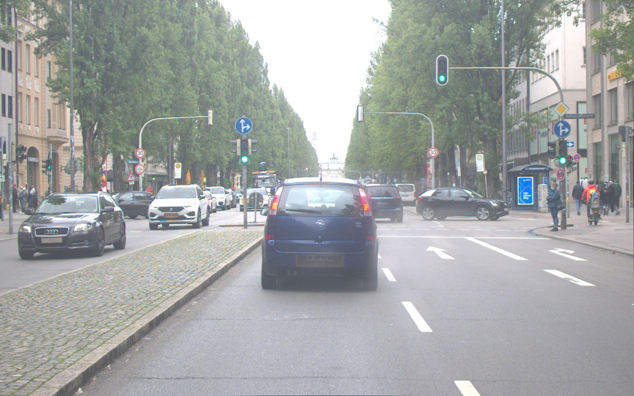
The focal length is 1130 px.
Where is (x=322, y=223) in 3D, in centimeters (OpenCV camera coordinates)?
(11, 40, 1541)

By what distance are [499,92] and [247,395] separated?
66.8 meters

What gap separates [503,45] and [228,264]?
5562 cm

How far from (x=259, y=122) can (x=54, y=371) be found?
103ft

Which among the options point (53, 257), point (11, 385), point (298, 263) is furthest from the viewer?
point (53, 257)

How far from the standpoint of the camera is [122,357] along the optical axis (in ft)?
31.0

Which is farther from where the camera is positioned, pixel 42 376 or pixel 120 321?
pixel 120 321

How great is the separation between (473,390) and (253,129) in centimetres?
3157

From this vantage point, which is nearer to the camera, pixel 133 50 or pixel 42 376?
pixel 42 376

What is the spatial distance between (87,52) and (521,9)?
2827cm

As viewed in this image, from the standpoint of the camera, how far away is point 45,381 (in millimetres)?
7908

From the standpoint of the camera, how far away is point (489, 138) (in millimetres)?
76261

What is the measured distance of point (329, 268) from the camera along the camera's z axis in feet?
50.3

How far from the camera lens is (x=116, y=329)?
1066 centimetres

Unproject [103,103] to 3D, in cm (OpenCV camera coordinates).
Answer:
(-1401, -597, 7493)

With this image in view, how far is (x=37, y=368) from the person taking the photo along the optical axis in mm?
8368

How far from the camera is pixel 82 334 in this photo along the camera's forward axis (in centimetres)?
1036

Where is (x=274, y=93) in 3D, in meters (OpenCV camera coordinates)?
(-1.42, -3.49, 39.51)

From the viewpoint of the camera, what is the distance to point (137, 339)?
33.2ft

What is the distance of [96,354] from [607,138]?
225 ft

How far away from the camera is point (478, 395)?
8190mm

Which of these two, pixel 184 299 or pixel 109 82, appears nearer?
pixel 184 299

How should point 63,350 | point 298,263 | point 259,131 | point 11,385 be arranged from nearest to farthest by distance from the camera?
point 11,385, point 63,350, point 298,263, point 259,131
